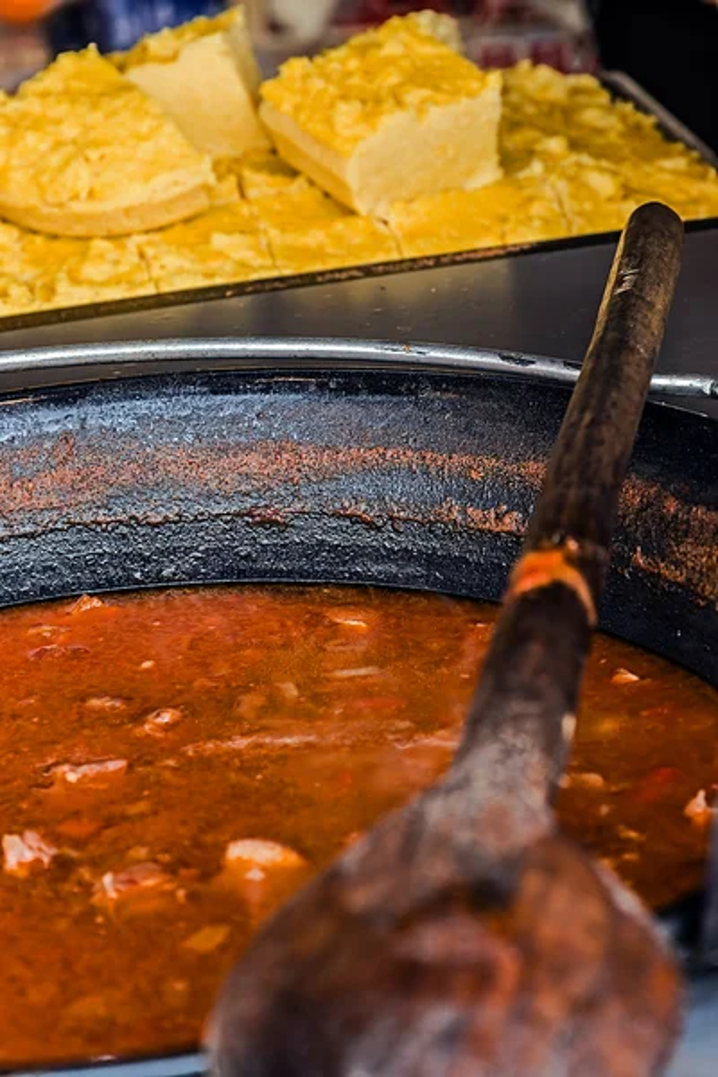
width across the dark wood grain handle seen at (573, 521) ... 3 centimeters.
